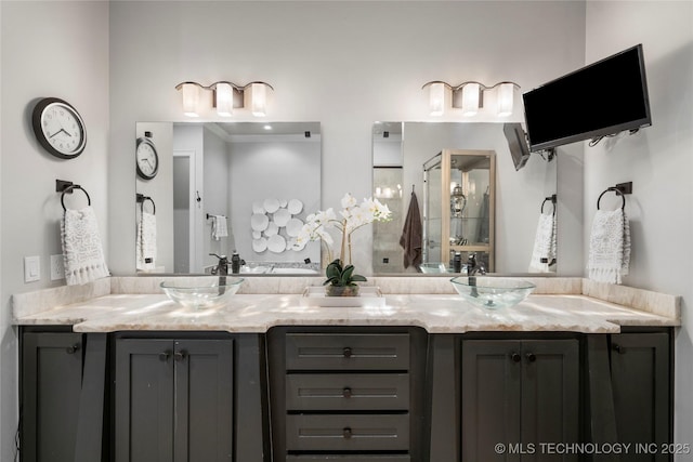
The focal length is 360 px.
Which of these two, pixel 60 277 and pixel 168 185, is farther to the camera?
pixel 168 185

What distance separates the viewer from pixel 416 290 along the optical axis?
229 cm

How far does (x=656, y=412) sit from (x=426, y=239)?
53.8 inches

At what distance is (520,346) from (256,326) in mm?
1208

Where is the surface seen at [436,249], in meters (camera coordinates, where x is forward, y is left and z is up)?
(2.28, -0.58, -0.12)

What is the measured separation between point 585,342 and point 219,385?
5.55ft

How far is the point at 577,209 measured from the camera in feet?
7.55

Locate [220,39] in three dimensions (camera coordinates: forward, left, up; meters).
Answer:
(2.29, 0.81, 1.23)

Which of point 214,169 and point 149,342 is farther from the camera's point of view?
point 214,169

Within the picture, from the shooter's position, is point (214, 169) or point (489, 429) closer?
point (489, 429)

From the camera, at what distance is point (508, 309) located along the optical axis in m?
1.84

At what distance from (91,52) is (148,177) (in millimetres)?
793

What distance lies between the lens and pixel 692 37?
1561mm

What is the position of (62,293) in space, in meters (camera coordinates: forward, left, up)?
(1.91, 1.52, -0.34)

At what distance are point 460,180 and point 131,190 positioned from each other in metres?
2.12

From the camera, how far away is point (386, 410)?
169 centimetres

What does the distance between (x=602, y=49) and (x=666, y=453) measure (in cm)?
218

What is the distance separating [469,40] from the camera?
2.30 meters

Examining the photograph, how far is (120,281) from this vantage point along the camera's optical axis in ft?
7.51

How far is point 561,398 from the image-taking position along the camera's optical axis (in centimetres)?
163

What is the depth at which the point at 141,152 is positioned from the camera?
2.29 meters
